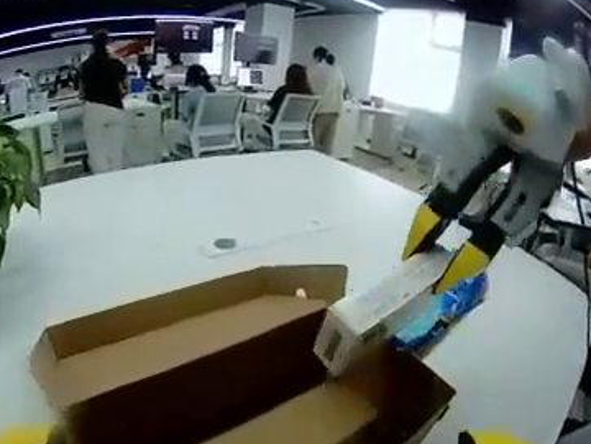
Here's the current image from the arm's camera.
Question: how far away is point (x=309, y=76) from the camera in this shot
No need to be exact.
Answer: Point (x=309, y=76) sits about 11 ft away.

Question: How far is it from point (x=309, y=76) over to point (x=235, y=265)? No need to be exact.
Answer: They're about 10 ft apart.

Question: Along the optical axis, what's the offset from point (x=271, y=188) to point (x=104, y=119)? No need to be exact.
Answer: By about 5 ft.

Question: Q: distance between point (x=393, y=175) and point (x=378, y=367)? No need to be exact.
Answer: Looks like 13 ft.

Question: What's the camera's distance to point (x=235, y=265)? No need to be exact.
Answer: Depth: 2 ft.

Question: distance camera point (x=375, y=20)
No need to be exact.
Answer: I'd say 16 ft.

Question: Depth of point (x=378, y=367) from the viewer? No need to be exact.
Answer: About 1 ft.

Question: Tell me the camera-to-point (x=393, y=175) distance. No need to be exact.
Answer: Close to 13 ft.

